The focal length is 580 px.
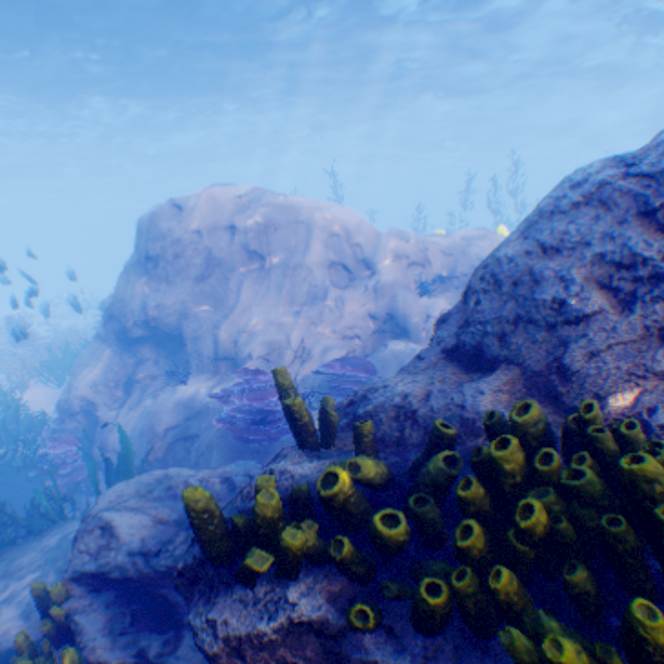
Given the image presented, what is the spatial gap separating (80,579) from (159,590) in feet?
2.71

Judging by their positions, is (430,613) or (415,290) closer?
(430,613)

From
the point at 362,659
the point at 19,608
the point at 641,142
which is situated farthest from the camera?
the point at 641,142

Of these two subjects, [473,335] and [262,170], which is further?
[262,170]

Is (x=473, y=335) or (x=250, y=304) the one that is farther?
(x=250, y=304)

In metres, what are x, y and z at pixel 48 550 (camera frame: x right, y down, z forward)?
(-3.46, 2.66, 6.52)

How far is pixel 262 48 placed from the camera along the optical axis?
2575 centimetres

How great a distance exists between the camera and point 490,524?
2958mm

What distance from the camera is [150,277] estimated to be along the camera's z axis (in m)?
12.8

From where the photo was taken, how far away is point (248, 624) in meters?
3.07

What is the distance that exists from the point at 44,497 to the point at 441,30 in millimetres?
24341

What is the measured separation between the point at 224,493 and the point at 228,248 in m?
7.45

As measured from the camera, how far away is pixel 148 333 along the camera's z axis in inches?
499

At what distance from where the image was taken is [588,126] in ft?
162

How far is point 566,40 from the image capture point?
2840 centimetres

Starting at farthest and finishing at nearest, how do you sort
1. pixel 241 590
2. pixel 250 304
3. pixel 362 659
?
1. pixel 250 304
2. pixel 241 590
3. pixel 362 659

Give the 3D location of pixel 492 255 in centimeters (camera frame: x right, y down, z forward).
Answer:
(115, -54, 453)

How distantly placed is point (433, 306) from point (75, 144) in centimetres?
3871

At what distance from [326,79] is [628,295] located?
2991 centimetres

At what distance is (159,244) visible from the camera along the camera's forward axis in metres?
12.5

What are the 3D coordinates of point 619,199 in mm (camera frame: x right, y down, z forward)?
(1920, -875, 4312)

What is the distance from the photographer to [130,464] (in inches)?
335

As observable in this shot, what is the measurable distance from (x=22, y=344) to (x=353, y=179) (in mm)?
55797
